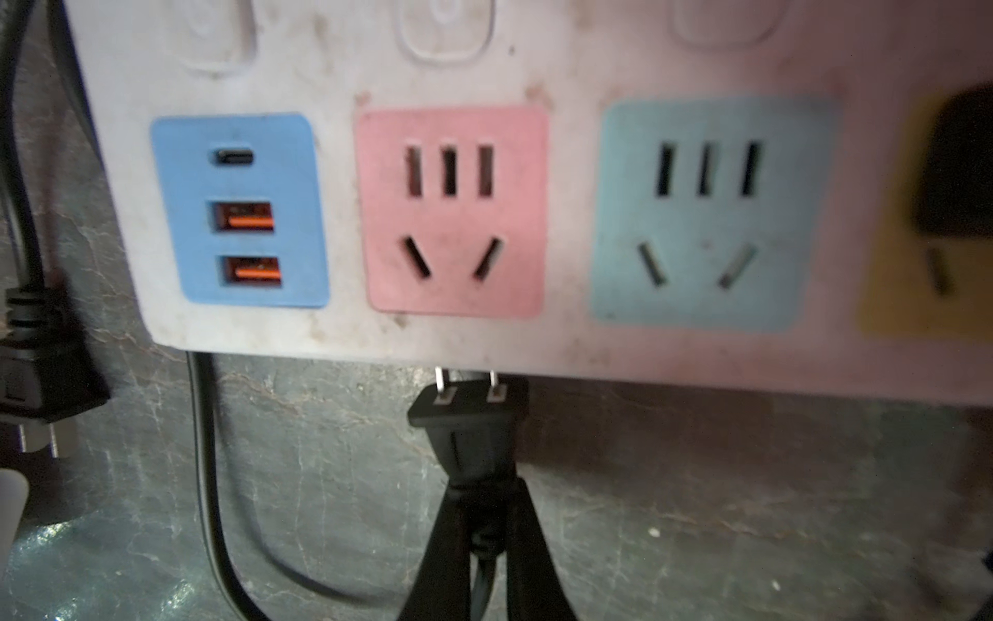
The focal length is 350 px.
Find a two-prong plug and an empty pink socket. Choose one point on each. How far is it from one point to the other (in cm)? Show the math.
Two-prong plug: pixel (467, 424), depth: about 8.1 cm
Empty pink socket: pixel (455, 210), depth: about 6.4 cm
Gap in the image plane: about 4.2 cm
Depth gap = 8.1 - 6.4 = 1.7 cm
Distance = sqrt(gap in the image plane^2 + depth gap^2) = sqrt(4.2^2 + 1.7^2) = 4.5 cm
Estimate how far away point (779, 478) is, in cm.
9.6
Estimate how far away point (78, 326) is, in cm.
12.0
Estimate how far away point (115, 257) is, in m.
0.111
